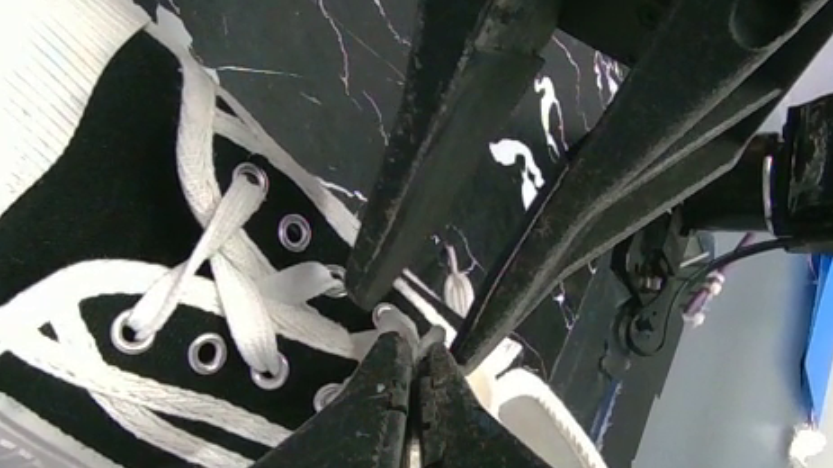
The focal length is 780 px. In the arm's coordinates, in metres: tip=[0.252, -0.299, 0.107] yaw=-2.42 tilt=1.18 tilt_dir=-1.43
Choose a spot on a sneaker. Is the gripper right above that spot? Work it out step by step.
Sneaker: pixel (35, 272)
Where the gripper would land: (292, 341)
Error right in the image ≈ -0.047 m
Error up in the image ≈ 0.015 m
Image right, in the arm's axes = (cos(yaw), sin(yaw)) = (cos(-2.42), sin(-2.42)) = (-0.751, -0.661)
Image up, in the arm's axes = (-sin(yaw), cos(yaw)) = (0.661, -0.751)
Move = error right × image right + error up × image up = -0.047 × (-0.751, -0.661) + 0.015 × (0.661, -0.751) = (0.045, 0.020) m
Goal = tip + move = (0.252, -0.299) + (0.045, 0.020) = (0.297, -0.279) m
Length of the move = √(0.045² + 0.020²) = 0.049 m
Lined up (within 0.02 m)? 0.049 ≥ 0.02, so no
